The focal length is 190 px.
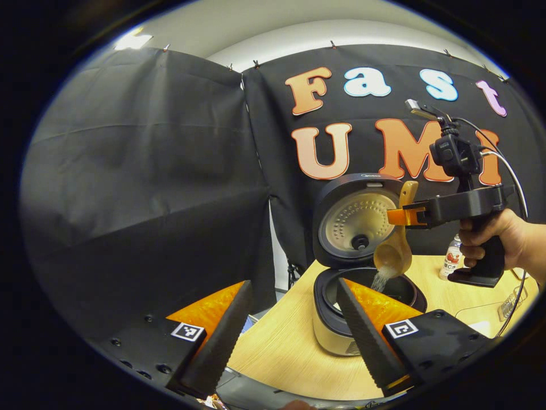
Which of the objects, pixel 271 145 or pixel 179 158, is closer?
pixel 179 158

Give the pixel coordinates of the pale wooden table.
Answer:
[274,353]

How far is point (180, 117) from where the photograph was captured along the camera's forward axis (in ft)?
2.106

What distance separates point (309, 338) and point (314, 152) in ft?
2.963

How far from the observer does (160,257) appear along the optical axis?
1.846 ft

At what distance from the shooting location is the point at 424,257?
0.585 m

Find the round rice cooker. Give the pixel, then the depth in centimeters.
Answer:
(333,333), 22.9 centimeters

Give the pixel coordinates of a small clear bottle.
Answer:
[453,255]

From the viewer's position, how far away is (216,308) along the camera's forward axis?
0.093m

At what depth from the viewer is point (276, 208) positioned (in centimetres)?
112.7

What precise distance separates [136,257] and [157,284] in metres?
0.151

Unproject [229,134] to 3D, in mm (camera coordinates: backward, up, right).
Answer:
(-900, 435, -242)

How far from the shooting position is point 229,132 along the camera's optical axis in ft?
2.956

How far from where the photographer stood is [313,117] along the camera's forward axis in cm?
84.8

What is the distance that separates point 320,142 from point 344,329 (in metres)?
0.894

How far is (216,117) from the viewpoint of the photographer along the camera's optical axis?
0.826m

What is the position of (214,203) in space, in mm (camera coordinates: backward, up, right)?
(-788, 11, -263)

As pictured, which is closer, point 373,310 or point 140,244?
point 373,310

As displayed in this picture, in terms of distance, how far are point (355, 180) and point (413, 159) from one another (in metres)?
0.569

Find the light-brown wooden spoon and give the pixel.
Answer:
[394,253]
